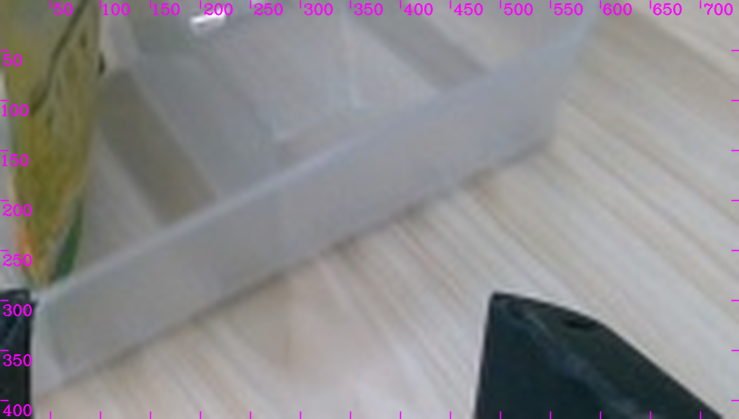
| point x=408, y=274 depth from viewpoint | 293 mm |
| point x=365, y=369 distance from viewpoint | 270 mm |
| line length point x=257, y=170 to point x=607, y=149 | 112 mm |
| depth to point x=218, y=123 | 341 mm |
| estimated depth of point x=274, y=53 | 363 mm |
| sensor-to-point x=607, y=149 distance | 325 mm |
